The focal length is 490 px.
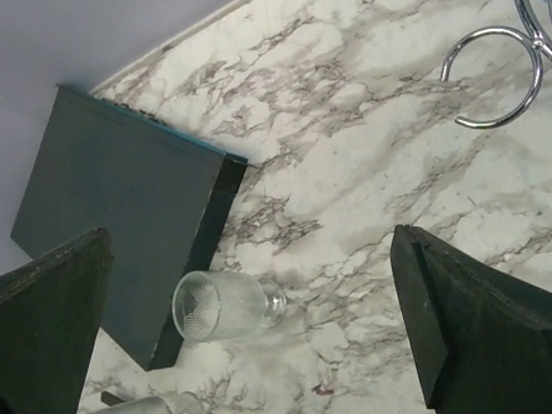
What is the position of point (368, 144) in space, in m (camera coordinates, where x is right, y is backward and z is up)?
(0.098, -0.518, 0.067)

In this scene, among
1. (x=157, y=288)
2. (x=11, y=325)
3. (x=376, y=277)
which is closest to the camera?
(x=11, y=325)

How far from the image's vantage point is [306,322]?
54.0cm

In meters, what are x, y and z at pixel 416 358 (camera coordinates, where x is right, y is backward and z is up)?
(0.037, -0.133, -0.040)

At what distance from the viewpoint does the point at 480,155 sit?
448mm

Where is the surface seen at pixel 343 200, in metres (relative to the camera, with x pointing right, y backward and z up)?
(0.072, -0.529, 0.007)

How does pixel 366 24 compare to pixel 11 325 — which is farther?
pixel 366 24

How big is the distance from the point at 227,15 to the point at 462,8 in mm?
333

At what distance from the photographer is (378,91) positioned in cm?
51.8

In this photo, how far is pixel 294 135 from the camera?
57.9 centimetres

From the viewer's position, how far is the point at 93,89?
0.863 m

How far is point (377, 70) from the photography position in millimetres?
522

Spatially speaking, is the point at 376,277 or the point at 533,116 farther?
the point at 376,277

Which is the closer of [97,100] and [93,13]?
[93,13]

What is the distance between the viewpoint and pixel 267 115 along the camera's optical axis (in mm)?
607

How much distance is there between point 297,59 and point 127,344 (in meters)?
0.424

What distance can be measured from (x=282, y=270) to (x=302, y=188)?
0.318 ft

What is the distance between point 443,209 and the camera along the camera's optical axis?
46.4 cm

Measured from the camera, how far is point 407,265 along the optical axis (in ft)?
0.457

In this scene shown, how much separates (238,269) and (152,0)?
0.390 metres

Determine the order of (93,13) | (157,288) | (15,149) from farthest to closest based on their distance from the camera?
(15,149) > (93,13) > (157,288)

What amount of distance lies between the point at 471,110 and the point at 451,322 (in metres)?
0.397
